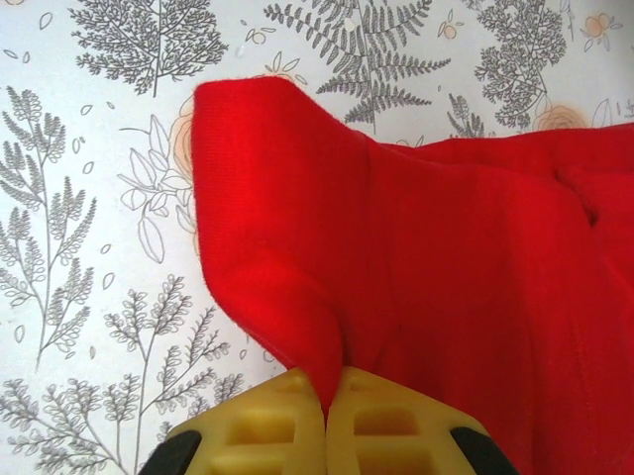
(1) Depth estimate for point x=105, y=184, please. Round it. Say it as you would aloud.
Solution: Sixteen centimetres.
(2) Of point x=540, y=292 and point x=359, y=438, which is a longer way from the camera?
Solution: Point x=540, y=292.
(3) Out of point x=403, y=47 and point x=153, y=374, which is closer in?
Solution: Point x=153, y=374.
(4) Could you estimate how far point x=431, y=162 is from the camera? Round it. Say it as you would aloud.
Solution: Seventeen centimetres.
